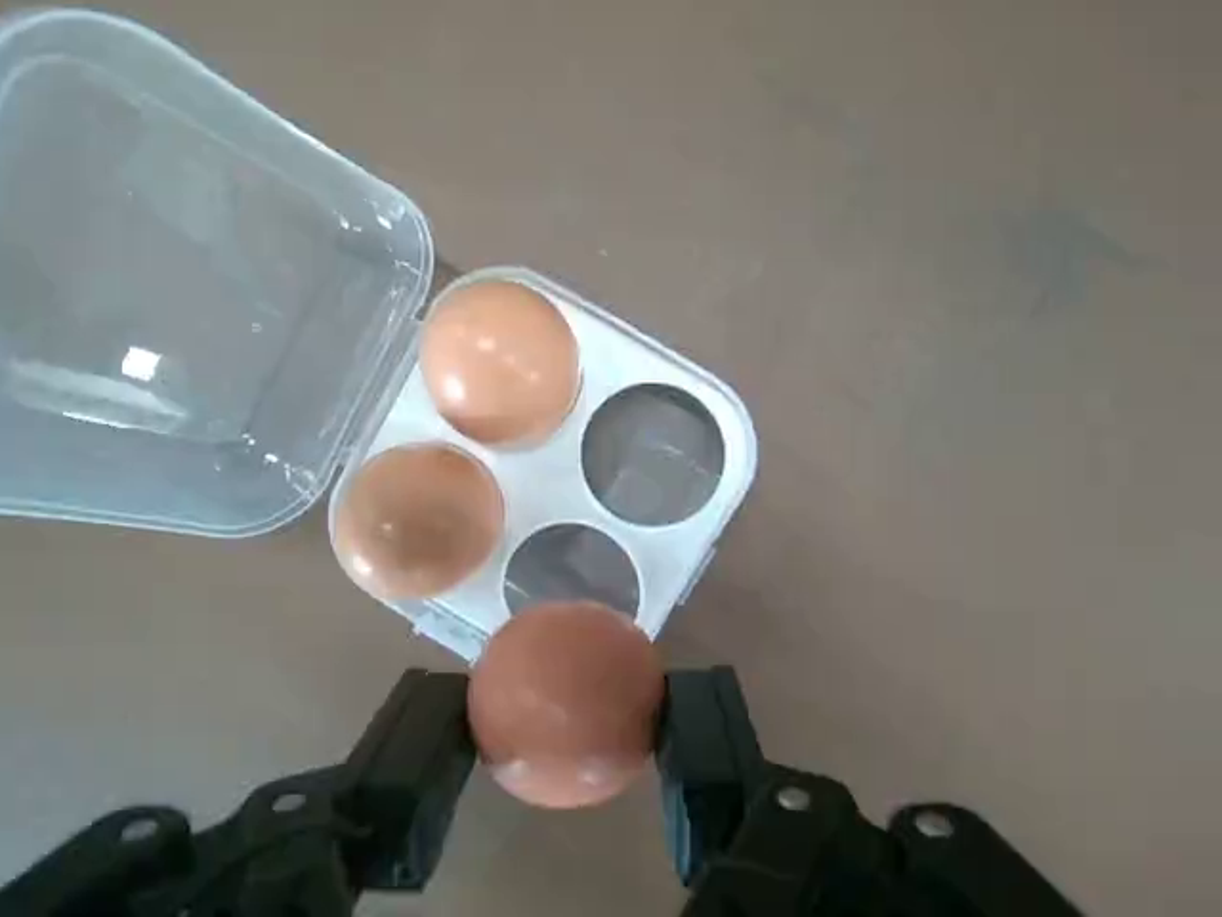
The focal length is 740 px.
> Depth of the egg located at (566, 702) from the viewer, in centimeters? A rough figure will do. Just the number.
12
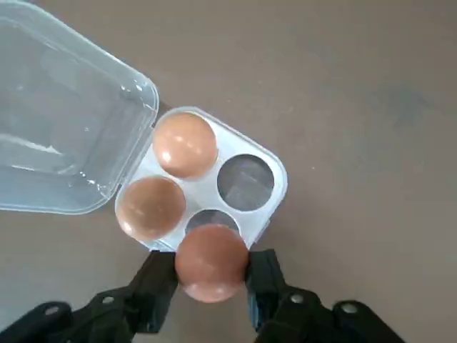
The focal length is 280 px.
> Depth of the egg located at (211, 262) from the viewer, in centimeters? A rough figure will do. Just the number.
12
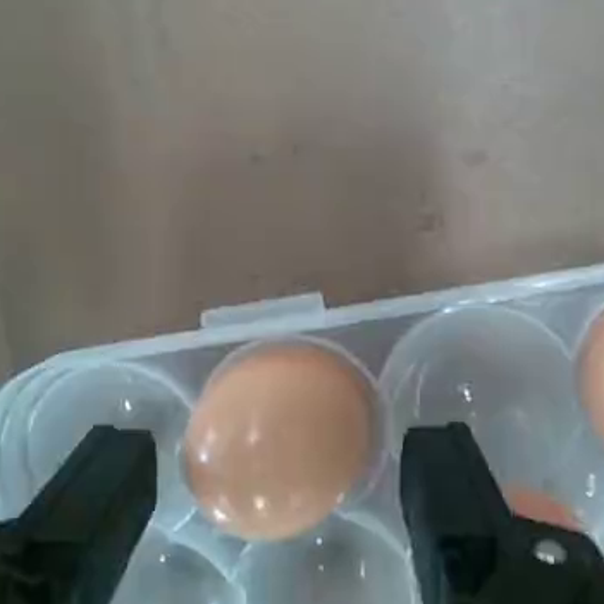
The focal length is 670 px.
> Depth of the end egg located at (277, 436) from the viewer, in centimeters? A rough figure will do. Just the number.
14
